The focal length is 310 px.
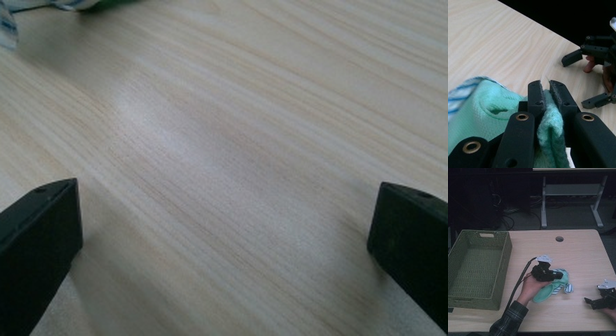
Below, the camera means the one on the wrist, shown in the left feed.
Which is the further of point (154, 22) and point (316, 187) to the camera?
point (154, 22)

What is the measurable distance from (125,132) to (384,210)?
8.9 centimetres

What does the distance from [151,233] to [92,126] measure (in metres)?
0.049

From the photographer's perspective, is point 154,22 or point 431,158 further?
point 154,22

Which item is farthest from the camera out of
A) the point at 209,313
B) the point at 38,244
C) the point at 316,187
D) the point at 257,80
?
the point at 257,80

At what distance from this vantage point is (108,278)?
91 mm

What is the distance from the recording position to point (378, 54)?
0.476 feet

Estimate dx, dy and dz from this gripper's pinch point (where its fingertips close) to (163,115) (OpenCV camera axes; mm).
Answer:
(-22, -27, 7)

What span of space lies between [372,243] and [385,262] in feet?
0.040

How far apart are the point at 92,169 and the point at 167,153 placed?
2.8 centimetres

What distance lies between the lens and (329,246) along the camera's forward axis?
0.334 ft

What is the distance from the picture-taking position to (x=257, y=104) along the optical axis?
0.413ft

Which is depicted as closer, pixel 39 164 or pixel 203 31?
pixel 39 164

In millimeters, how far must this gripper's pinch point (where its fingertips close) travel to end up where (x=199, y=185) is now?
8

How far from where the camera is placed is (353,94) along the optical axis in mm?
133

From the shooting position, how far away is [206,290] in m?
0.092

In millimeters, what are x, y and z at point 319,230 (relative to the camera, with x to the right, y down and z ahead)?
(31, 21, 104)

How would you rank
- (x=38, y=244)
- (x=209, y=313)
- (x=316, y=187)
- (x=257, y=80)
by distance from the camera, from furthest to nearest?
(x=257, y=80) → (x=316, y=187) → (x=209, y=313) → (x=38, y=244)

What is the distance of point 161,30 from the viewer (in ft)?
0.464

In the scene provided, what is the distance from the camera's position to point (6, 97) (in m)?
0.117

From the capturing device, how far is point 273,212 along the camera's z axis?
0.346 ft

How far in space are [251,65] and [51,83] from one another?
0.087 metres

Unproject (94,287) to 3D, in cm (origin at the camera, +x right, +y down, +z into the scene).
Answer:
(-3.9, 3.7, 8.9)

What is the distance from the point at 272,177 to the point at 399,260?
46 millimetres

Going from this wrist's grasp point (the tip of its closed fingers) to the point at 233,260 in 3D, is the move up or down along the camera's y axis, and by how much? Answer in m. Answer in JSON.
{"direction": "down", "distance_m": 0.023}

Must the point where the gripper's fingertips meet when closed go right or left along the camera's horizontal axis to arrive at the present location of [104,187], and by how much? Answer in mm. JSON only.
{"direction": "left", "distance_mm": 40}

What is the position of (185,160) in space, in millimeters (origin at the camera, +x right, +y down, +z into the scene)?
(-14, -3, 111)
